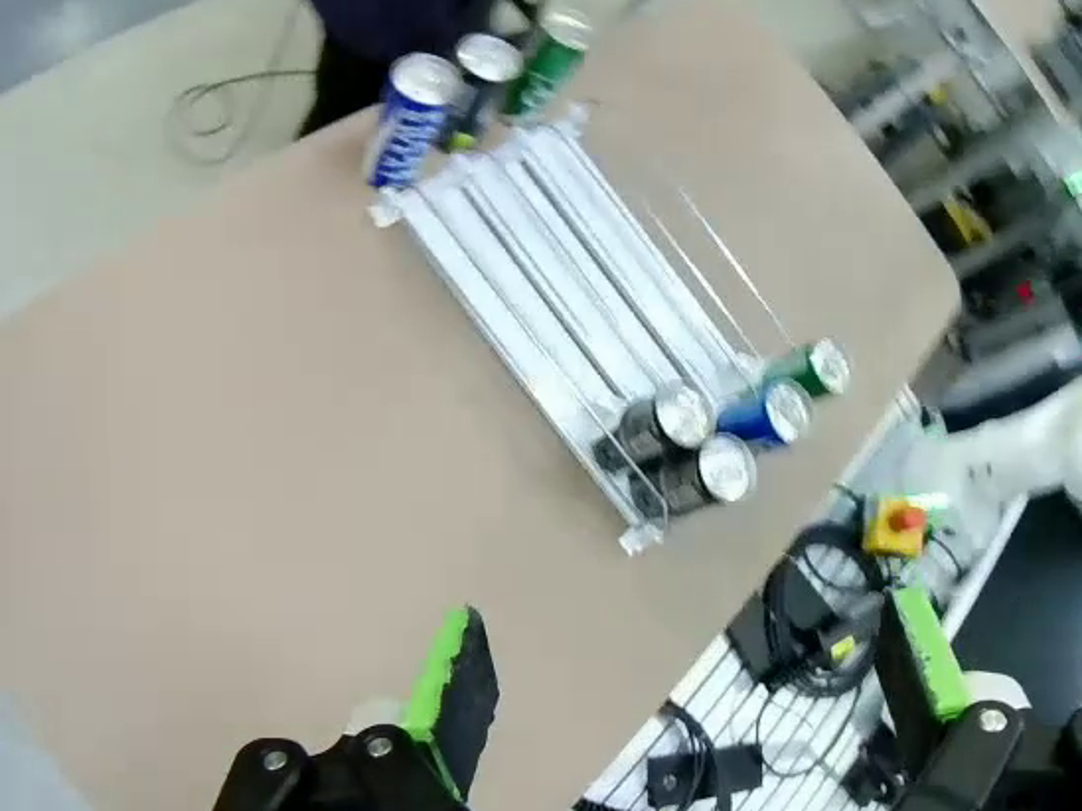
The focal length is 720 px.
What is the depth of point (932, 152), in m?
2.569
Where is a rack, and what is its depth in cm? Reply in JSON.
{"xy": [563, 279], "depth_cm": 65.3}
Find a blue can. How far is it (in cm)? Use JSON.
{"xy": [771, 417], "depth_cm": 55.5}
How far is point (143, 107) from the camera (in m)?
1.293
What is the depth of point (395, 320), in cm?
57.1
